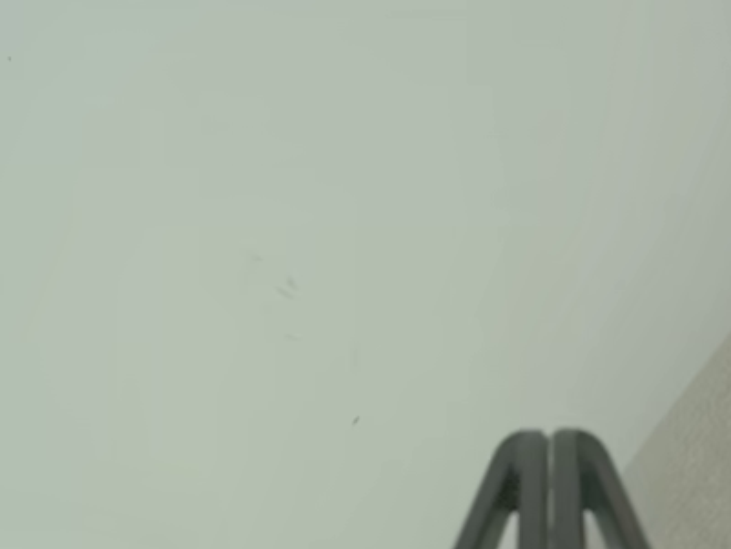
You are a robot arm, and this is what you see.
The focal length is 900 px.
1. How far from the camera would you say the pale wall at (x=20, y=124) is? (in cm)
73 cm
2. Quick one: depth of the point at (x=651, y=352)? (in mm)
672 mm
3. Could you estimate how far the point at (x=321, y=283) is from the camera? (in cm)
73 cm
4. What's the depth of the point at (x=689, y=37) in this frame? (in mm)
561 mm
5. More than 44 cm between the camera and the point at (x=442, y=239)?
yep
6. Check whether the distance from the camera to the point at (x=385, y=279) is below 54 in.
yep
